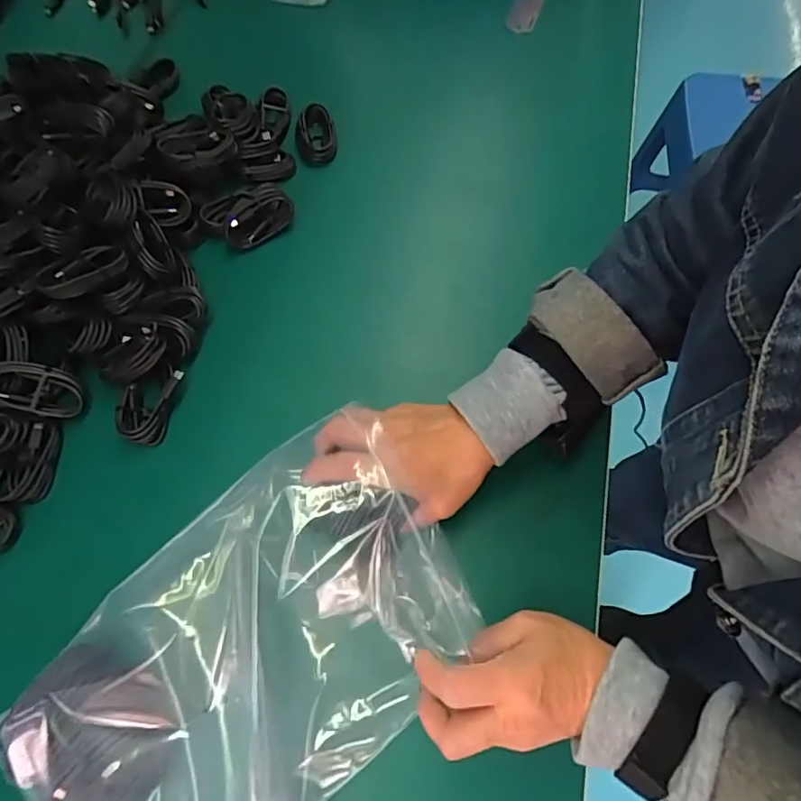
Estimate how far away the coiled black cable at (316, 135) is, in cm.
58.4
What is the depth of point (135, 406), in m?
0.442
